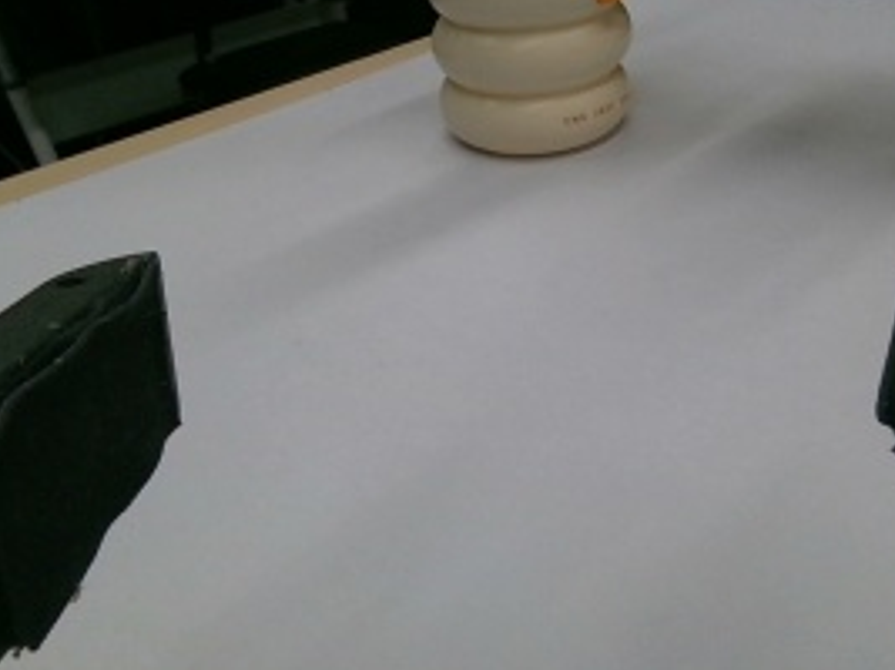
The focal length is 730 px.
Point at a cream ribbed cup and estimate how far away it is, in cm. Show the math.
Pixel: (531, 25)
Opposite edges: (434, 36), (628, 36)
Apparent size = 628 - 434 = 194 px
Actual size ≈ 9.6 cm
Depth = focal length × actual size / apparent size = 730 × 9.6 / 194 = 36.1 cm
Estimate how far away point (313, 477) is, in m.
0.214
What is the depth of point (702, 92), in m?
0.435
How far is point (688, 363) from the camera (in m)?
0.241
